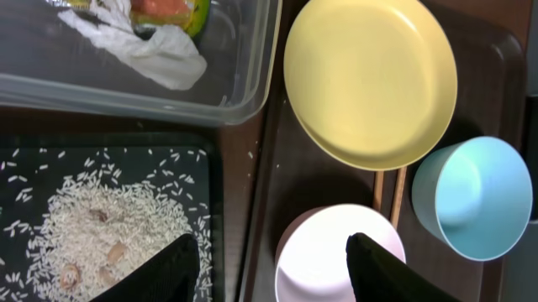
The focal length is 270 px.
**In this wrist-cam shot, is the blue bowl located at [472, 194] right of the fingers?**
Yes

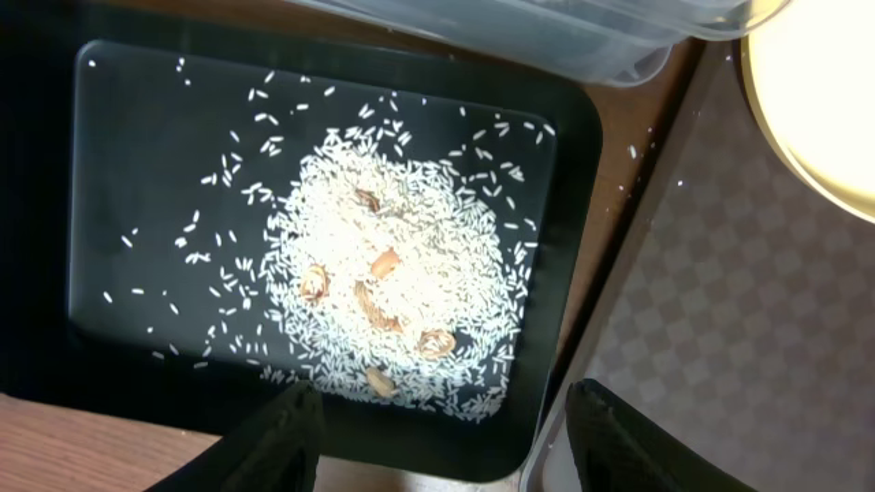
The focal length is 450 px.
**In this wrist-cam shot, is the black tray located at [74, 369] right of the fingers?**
No

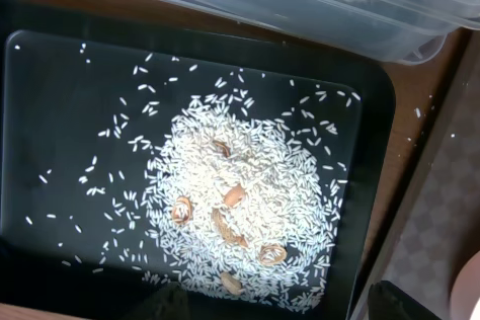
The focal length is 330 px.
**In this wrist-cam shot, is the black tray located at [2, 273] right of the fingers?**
No

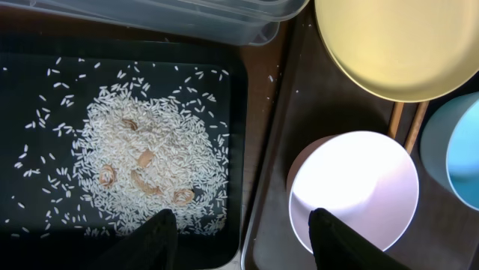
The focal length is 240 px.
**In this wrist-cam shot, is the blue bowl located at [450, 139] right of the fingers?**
Yes

